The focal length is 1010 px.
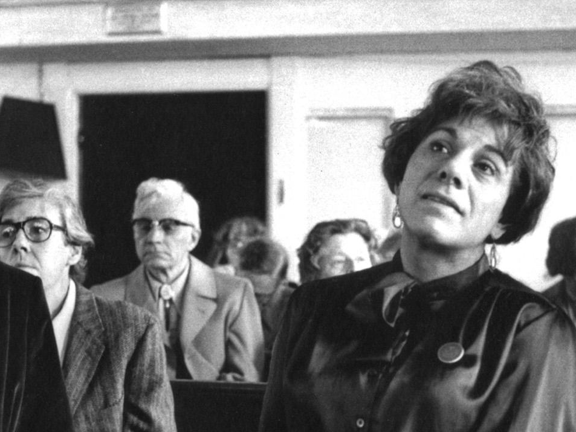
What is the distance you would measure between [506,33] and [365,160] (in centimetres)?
90

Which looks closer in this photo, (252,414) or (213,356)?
(252,414)

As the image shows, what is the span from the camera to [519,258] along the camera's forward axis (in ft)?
15.6

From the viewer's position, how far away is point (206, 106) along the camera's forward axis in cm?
509

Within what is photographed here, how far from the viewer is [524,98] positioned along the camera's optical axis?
1.44 m

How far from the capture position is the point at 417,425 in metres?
1.28

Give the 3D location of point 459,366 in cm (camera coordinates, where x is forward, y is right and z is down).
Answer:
(129, 22, 19)

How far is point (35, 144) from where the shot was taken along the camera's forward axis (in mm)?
5013

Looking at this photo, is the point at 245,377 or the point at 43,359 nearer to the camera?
the point at 43,359

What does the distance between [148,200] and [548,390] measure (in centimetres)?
200

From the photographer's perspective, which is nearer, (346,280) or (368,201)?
(346,280)

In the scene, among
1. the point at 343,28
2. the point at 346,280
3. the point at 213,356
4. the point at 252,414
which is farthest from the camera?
the point at 343,28

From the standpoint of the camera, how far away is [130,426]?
2.04 m

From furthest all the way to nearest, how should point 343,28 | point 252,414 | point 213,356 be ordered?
1. point 343,28
2. point 213,356
3. point 252,414

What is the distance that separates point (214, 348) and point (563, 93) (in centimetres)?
243

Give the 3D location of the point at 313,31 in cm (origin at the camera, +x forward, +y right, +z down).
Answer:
(467, 11, -83)

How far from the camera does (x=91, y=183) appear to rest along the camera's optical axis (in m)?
5.12

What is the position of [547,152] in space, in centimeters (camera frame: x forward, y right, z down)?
(147, 37, -9)

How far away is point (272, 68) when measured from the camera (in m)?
4.97

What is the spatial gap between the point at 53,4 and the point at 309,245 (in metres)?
2.13

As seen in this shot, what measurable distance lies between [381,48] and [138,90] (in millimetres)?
1225

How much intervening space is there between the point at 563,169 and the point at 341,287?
11.6ft

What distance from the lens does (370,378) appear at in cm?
133
